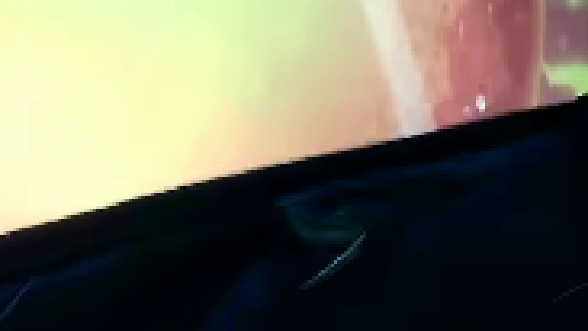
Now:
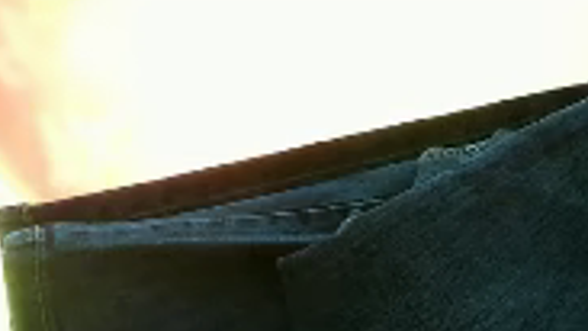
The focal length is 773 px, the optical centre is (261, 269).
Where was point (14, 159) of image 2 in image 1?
out of view
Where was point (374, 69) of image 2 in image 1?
[103, 121]
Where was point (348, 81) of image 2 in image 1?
[71, 140]
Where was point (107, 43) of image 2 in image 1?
out of view
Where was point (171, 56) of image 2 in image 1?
out of view
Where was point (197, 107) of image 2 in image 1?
out of view
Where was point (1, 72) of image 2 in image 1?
out of view
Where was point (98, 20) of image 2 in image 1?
out of view
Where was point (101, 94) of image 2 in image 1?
out of view
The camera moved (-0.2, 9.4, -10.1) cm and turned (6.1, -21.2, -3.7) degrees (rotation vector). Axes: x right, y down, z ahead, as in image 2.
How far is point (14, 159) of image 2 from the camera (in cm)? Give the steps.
In image 1: out of view, so can't triangulate
Estimated depth ≈ 44.2 cm
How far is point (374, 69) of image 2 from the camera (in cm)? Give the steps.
In image 1: (103, 121)
Lens distortion: small
With the camera's turn undone = (103, 121) rotated by (-6.1, 21.2, 3.7) degrees = (400, 206)
Shift in y = 206 − 69 = 137 px
Pixels from centre = 206 − 269 = -63 px
Depth = (focal length × move down − pixels from centre × move ahead) ÷ shift = (773 × 9.4 − (-63) × (-10.1)) ÷ 137 = (7266.2 − 636.3) ÷ 137 = 6629.9 ÷ 137 = 48.4 cm
